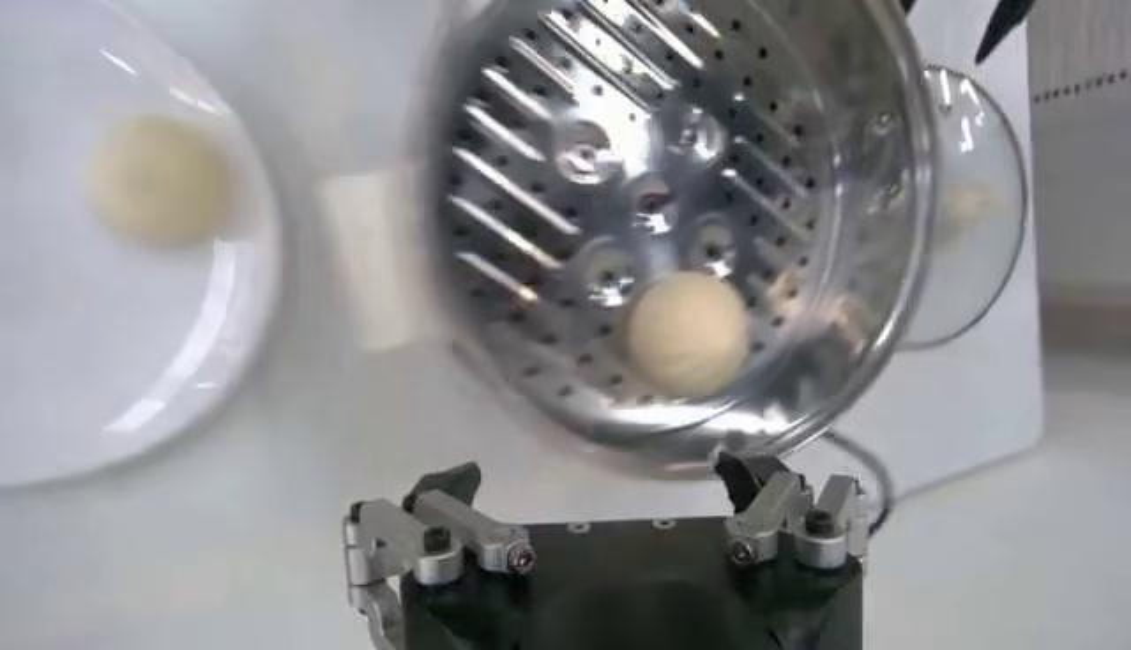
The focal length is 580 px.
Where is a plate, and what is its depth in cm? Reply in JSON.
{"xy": [106, 398], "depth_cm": 39.9}
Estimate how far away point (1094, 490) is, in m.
0.593
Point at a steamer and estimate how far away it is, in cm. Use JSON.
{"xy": [865, 267], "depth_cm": 37.6}
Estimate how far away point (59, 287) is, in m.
0.385
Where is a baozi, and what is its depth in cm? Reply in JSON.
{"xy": [688, 331], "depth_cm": 33.3}
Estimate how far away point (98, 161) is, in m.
0.381
